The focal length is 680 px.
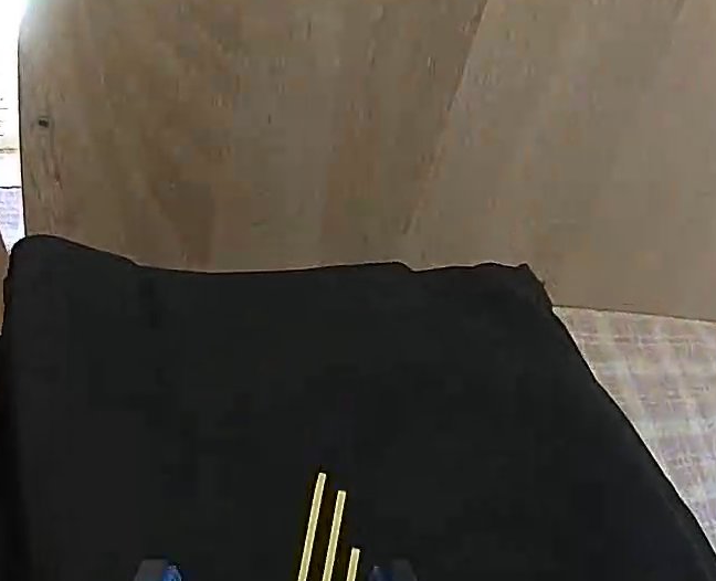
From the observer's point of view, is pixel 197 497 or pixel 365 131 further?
pixel 365 131

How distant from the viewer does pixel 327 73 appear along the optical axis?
22.6 centimetres

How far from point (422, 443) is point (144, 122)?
0.143m

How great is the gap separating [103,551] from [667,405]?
28.3 cm

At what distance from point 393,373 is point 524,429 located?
50 mm

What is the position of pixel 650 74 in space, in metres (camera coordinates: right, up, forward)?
(0.119, 0.090, 0.250)

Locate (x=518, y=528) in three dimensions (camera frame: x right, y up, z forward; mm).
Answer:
(54, -75, 207)

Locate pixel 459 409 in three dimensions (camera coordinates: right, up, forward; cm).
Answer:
(3.5, -4.0, 22.8)

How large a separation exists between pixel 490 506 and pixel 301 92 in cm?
15.2

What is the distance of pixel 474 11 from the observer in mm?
218

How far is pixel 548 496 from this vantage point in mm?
215

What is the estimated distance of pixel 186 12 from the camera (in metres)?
0.194

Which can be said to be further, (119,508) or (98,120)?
(98,120)

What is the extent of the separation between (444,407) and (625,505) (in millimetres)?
73

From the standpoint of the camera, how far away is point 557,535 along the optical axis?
20.8cm

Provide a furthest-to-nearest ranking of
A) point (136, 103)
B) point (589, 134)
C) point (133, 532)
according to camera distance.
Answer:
point (589, 134), point (136, 103), point (133, 532)

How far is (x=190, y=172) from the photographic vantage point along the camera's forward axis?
241mm

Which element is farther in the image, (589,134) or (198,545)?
(589,134)

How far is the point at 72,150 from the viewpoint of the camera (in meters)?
0.222

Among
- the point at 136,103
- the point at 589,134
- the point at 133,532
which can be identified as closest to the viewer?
the point at 133,532

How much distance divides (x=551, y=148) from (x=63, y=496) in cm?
22.4

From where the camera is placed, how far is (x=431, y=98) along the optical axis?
24.3 cm

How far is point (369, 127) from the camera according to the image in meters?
0.248
